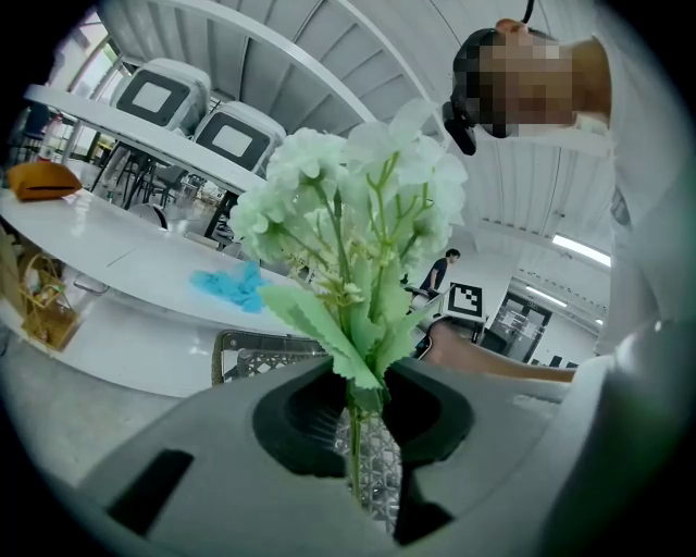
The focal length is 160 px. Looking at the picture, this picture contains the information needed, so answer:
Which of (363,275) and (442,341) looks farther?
(442,341)

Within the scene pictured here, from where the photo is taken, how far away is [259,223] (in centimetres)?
9.7

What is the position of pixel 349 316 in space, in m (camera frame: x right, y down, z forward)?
(-0.002, 0.023, 0.090)

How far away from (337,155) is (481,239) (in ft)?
14.553

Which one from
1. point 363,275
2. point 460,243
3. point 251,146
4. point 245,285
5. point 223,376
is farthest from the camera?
point 460,243

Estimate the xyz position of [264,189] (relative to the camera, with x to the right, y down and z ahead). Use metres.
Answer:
(-0.058, -0.057, 0.095)

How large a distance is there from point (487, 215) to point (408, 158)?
3.658 m

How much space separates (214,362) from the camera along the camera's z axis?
25.8cm

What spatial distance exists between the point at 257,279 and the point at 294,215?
2.098 ft

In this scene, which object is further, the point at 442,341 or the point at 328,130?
the point at 328,130

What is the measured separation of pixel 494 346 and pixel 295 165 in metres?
1.372

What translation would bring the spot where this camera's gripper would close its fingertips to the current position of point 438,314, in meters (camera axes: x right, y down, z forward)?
(0.117, 0.004, 0.109)

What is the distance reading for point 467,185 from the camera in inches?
80.47

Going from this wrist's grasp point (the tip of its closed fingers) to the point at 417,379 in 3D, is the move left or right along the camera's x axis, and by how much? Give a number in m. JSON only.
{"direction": "right", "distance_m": 0.023}

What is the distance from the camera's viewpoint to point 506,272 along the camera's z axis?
9.748 ft

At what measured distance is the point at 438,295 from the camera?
0.242 metres

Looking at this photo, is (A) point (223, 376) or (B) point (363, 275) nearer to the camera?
(B) point (363, 275)

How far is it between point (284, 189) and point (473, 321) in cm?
26.8

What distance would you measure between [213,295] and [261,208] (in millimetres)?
541

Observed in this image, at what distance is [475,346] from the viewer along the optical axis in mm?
206

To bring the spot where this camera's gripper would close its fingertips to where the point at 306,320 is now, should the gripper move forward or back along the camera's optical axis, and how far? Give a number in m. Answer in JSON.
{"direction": "back", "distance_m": 0.032}

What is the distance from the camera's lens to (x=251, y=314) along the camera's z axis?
49.8cm

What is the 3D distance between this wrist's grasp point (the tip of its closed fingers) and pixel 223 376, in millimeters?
324

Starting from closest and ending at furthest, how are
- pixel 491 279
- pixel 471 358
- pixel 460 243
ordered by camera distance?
pixel 471 358 < pixel 491 279 < pixel 460 243

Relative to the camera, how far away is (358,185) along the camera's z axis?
87 millimetres

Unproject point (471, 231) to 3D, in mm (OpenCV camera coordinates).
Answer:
(2491, -928, 2956)

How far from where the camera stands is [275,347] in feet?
1.317
